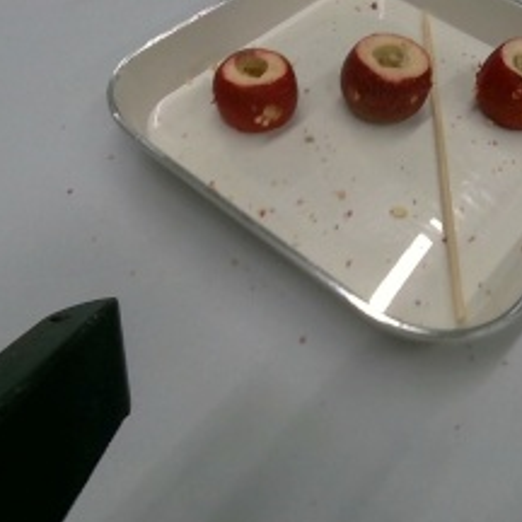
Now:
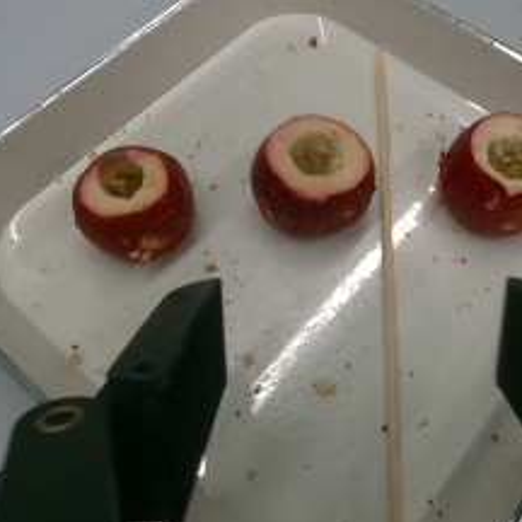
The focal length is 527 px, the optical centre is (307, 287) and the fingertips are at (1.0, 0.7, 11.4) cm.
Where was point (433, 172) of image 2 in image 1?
[470, 84]
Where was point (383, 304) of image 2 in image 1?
[438, 166]
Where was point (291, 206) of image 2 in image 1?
[375, 87]
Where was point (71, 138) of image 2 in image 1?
[201, 53]
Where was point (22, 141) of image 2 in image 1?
[171, 47]
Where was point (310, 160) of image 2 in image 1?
[385, 63]
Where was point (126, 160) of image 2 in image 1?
[254, 56]
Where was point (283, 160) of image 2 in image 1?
[369, 58]
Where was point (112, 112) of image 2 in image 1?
[230, 38]
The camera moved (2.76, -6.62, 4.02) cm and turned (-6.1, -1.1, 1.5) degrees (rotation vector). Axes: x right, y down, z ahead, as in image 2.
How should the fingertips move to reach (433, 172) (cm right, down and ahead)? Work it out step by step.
Match in image 1: (470, 84)
Lens distortion: small
Corrected for the turn = (470, 84) rotated by (6.1, 1.1, -1.5) degrees = (483, 10)
Shift in y = 10 − 172 = -162 px
Pixels from centre = 10 − 287 = -277 px
Depth = (focal length × move down − pixels from centre × move ahead) ÷ shift = (527 × (-6.62) − (-277) × 4.02) ÷ (-162) = (-3488.74 − (-1113.54)) ÷ (-162) = -2375.2 ÷ (-162) = 14.7 cm
Right of the camera = (x − centre x) × depth ÷ focal length = (433 − 307) × 14.7 ÷ 527 = 3.5 cm
Down from the camera = (y − centre y) × depth ÷ focal length = (172 − 287) × 14.7 ÷ 527 = -3.2 cm
From the fingertips = (right, down, depth) − fingertips = (3.5, -3.2, 14.7) − (1.0, 0.7, 11.4) = (2.5, -3.9, 3.3) cm
If I closed now, would that point be between the fingertips? no
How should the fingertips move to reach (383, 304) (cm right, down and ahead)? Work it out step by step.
Match in image 1: (438, 166)
Lens distortion: small
Corrected for the turn = (438, 166) rotated by (6.1, 1.1, -1.5) degrees = (449, 101)
Shift in y = 101 − 304 = -203 px
Pixels from centre = 101 − 287 = -186 px
Depth = (focal length × move down − pixels from centre × move ahead) ÷ shift = (527 × (-6.62) − (-186) × 4.02) ÷ (-203) = (-3488.74 − (-747.72)) ÷ (-203) = -2741.02 ÷ (-203) = 13.5 cm
Right of the camera = (x − centre x) × depth ÷ focal length = (383 − 307) × 13.5 ÷ 527 = 1.9 cm
Down from the camera = (y − centre y) × depth ÷ focal length = (304 − 287) × 13.5 ÷ 527 = 0.4 cm
From the fingertips = (right, down, depth) − fingertips = (1.9, 0.4, 13.5) − (1.0, 0.7, 11.4) = (0.9, -0.3, 2.1) cm
If I closed now, would that point be between the fingertips? no
